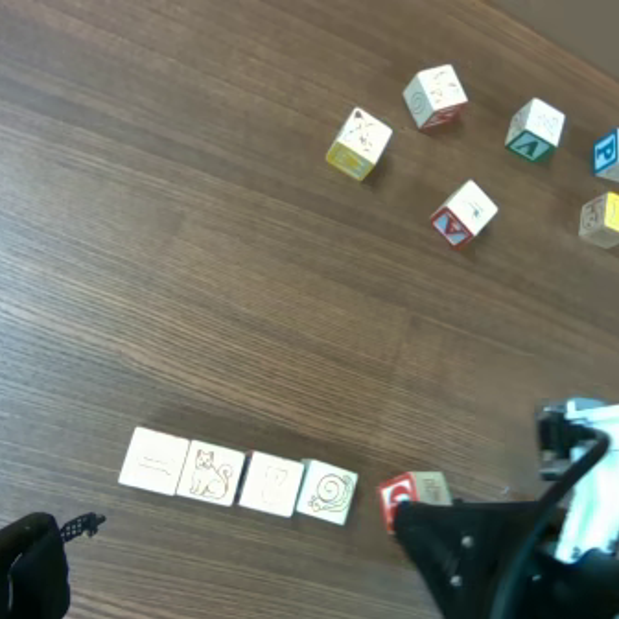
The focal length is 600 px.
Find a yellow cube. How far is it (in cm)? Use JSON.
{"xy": [608, 214], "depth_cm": 45.2}
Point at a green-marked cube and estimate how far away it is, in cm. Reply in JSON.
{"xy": [535, 128], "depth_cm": 44.3}
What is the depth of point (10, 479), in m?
0.314
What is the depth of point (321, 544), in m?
0.363
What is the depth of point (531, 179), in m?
0.470
